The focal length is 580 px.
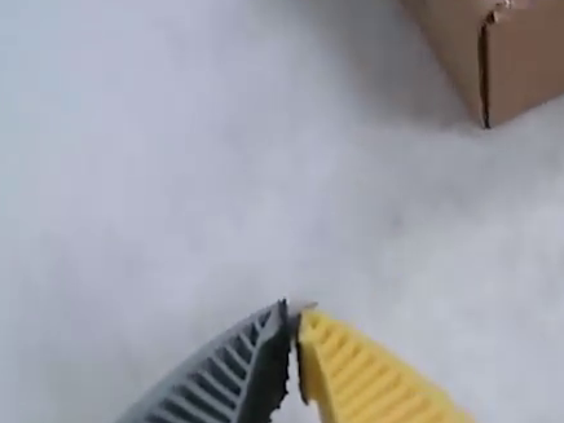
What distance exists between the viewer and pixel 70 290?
21.6 cm

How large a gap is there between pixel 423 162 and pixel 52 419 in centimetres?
14.8

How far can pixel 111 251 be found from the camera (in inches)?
8.48

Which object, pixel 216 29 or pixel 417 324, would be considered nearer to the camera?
pixel 417 324

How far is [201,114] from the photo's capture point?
0.738 feet

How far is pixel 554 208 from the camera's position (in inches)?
6.41

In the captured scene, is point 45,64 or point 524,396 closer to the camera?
point 524,396

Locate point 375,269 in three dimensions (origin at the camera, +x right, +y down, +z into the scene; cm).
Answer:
(2.9, 1.8, 17.6)

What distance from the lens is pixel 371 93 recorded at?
20.0 centimetres

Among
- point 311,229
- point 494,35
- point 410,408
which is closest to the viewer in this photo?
point 410,408

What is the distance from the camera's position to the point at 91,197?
0.229 meters

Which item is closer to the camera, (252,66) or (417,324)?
(417,324)

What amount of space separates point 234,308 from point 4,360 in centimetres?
9.1

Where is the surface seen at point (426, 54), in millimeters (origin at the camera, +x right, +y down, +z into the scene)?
(49, -54, 198)

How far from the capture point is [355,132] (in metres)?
0.197

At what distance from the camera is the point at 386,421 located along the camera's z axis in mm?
97

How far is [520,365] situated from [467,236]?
39 millimetres

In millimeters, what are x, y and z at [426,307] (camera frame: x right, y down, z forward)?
(42, 28, 166)

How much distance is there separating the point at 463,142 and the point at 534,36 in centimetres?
4.5

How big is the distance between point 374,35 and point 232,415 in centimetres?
15.4

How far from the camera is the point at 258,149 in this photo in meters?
0.209

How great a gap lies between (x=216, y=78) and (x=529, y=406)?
15.9cm

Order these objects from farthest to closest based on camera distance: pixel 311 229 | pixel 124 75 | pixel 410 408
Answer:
pixel 124 75
pixel 311 229
pixel 410 408
